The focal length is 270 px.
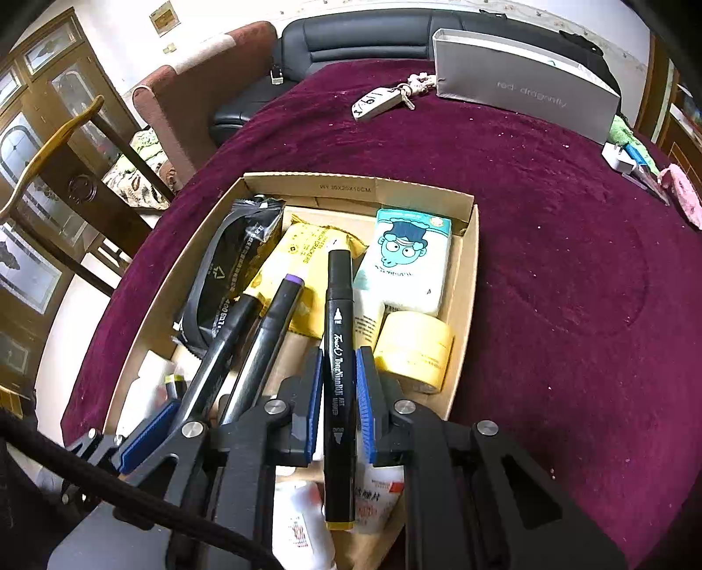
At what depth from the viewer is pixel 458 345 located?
0.122 meters

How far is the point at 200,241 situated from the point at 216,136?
47.39 inches

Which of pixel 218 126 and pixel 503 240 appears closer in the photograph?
pixel 503 240

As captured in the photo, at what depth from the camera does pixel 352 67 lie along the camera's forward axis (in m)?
0.416

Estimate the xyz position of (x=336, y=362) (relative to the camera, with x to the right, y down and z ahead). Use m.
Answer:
(0.000, 0.032, 0.115)

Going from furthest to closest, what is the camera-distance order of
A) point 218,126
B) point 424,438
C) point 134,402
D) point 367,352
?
point 218,126, point 134,402, point 367,352, point 424,438

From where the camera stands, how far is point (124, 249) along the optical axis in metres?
0.608

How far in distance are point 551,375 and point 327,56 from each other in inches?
59.20

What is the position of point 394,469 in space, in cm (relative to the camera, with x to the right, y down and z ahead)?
(2.6, 8.2, 10.1)

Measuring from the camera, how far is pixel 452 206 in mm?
167

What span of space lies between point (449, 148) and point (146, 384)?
13.59 inches

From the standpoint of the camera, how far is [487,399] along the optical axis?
13.3 centimetres

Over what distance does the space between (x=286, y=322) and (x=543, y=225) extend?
0.219 m

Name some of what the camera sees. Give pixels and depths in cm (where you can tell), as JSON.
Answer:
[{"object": "grey box", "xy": [526, 88]}, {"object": "tissue pack", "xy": [408, 262], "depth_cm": 16.0}, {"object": "yellow packet", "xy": [298, 262], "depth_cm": 16.7}, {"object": "yellow end cap", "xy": [340, 525]}, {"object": "yellow tape roll", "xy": [417, 345], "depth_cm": 12.0}, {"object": "open cardboard box", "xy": [466, 281], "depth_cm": 14.3}]

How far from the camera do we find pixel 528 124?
9.62 inches

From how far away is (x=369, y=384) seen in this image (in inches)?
3.53

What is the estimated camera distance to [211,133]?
1.047m

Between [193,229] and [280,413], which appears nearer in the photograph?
[280,413]
